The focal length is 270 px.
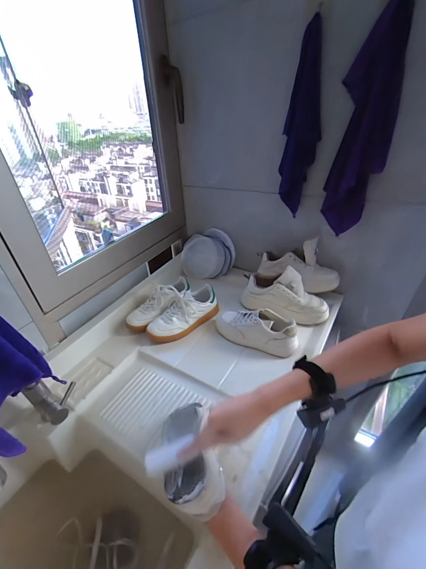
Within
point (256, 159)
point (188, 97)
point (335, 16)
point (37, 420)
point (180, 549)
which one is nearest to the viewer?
point (180, 549)

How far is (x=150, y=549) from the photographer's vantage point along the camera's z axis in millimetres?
477

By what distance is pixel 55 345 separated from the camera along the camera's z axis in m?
0.671

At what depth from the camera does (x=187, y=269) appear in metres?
1.059

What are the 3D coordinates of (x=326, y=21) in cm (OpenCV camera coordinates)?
(23.5, -56.2, 69.3)

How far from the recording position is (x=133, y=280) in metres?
1.043

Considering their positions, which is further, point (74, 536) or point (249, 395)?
point (74, 536)

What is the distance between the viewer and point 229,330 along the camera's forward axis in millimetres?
752

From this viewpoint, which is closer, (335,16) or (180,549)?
(180,549)

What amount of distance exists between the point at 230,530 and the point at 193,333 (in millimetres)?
480

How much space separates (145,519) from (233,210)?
38.36 inches

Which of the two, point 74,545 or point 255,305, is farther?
point 255,305

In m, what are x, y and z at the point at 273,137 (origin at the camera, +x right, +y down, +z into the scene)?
(0.179, -0.451, 0.943)

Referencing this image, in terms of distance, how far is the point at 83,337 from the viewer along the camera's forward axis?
73.6 centimetres

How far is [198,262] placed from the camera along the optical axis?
103.7 cm

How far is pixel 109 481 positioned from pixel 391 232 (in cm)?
109.0

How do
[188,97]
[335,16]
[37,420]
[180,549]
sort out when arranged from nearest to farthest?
[180,549] < [37,420] < [335,16] < [188,97]

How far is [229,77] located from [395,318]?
838mm

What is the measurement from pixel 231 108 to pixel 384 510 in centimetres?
95.2

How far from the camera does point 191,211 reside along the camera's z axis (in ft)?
3.459

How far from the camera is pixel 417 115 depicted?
68.5 centimetres

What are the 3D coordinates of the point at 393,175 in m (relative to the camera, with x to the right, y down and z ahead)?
(0.413, -0.243, 0.719)

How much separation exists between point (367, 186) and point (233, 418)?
2.089 ft
